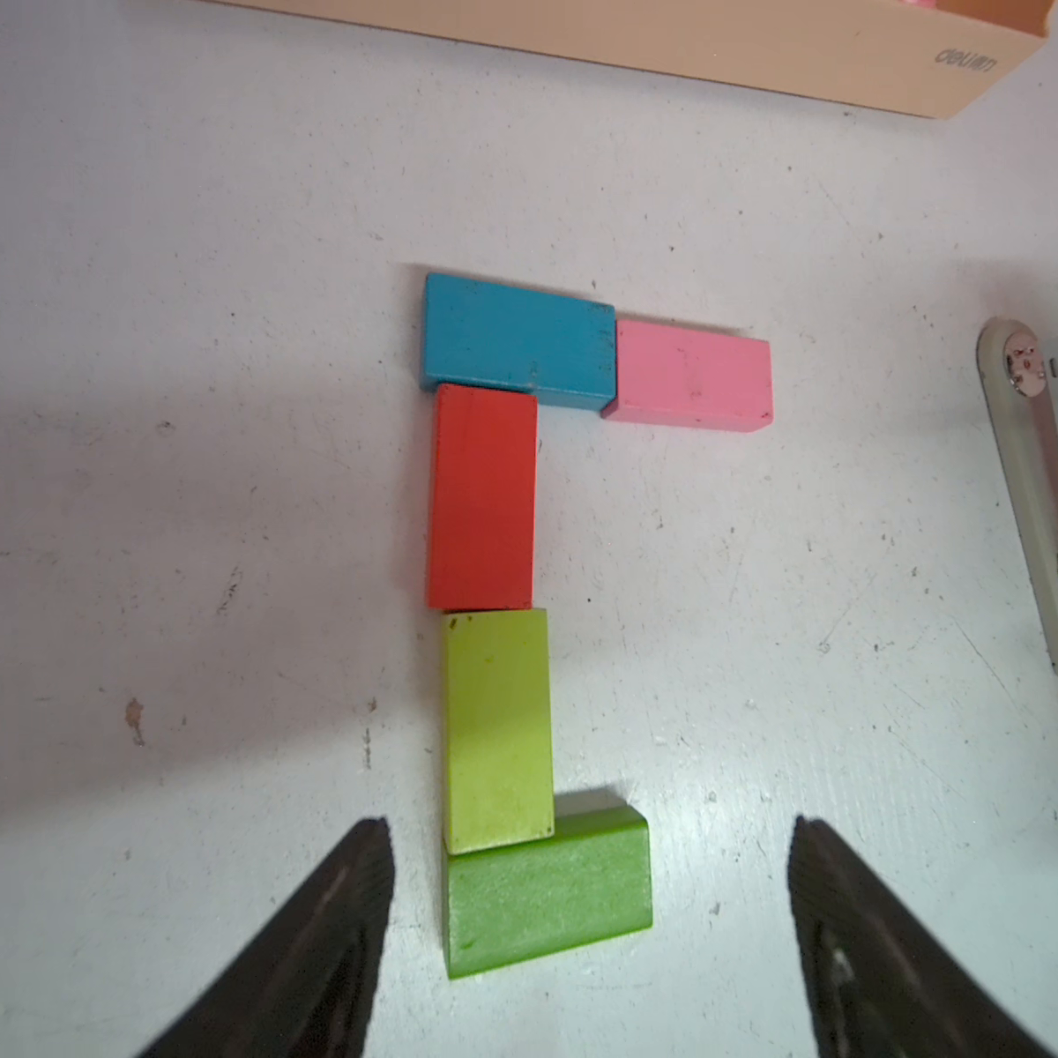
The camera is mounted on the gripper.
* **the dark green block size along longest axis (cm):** 5.9
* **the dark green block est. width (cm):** 3.1
